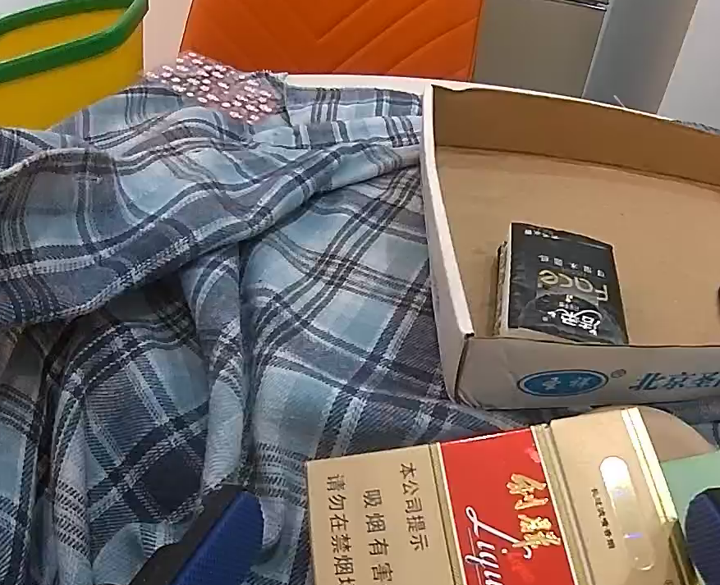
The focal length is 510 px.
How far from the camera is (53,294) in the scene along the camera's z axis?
0.435ft

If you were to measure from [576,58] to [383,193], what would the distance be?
2.960 ft

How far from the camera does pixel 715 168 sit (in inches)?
10.90

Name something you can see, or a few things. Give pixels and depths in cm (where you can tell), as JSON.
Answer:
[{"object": "shallow cardboard box", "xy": [463, 255]}, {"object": "yellow bin", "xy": [54, 59]}, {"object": "black pack", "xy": [562, 288], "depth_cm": 17.6}, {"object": "blue plaid shirt", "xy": [103, 306]}]

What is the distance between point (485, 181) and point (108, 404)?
0.694 feet

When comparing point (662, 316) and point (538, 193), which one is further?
point (538, 193)

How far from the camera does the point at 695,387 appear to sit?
0.153 m

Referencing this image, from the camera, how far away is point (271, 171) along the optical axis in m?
0.256

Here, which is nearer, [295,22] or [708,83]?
[295,22]

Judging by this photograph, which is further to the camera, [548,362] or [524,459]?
[548,362]

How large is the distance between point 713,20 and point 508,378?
1228mm

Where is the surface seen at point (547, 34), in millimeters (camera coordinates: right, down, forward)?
(350, -541, 886)

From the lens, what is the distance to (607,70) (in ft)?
4.301

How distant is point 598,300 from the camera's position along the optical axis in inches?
6.81

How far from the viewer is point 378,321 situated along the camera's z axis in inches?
7.84

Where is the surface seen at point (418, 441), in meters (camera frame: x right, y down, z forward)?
(0.017, 0.045, 0.149)

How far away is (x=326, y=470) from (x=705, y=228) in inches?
10.34

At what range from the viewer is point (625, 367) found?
14.6 centimetres
